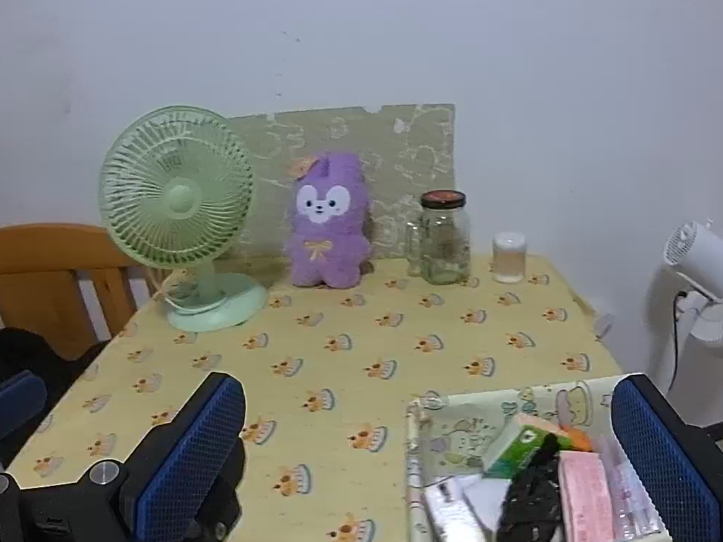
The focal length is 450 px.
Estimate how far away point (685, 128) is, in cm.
76.7
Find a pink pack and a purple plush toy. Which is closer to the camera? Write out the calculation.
Pink pack: at (586, 501), depth: about 25.2 cm
Purple plush toy: at (330, 224), depth: about 69.6 cm
Comparison: 25.2 < 69.6
Closer to the camera: pink pack
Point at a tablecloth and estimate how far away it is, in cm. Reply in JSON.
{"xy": [358, 354], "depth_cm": 54.8}
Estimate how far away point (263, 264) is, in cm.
79.3
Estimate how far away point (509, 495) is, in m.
0.284
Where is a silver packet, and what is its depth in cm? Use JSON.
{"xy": [456, 523], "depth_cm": 22.3}
